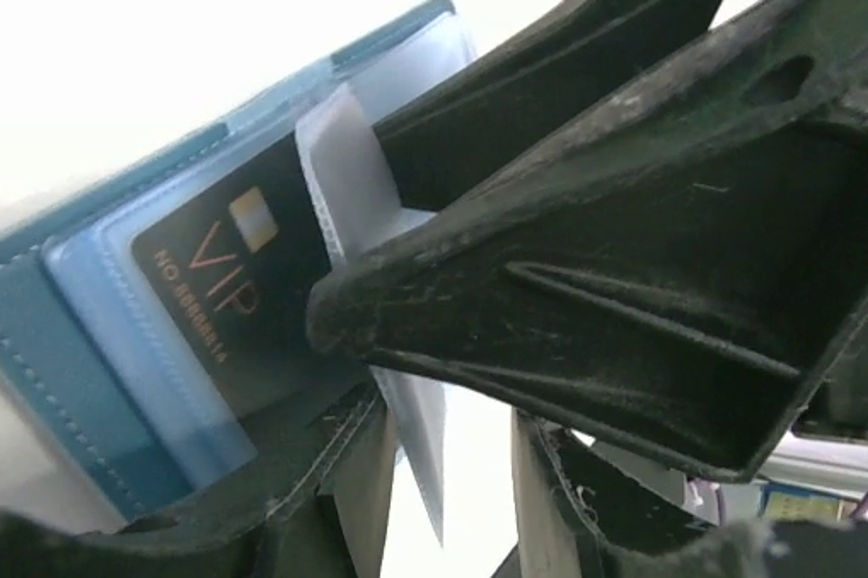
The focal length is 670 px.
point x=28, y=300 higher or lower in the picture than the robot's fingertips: higher
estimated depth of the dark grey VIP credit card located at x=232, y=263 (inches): 5
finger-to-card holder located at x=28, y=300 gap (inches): 3
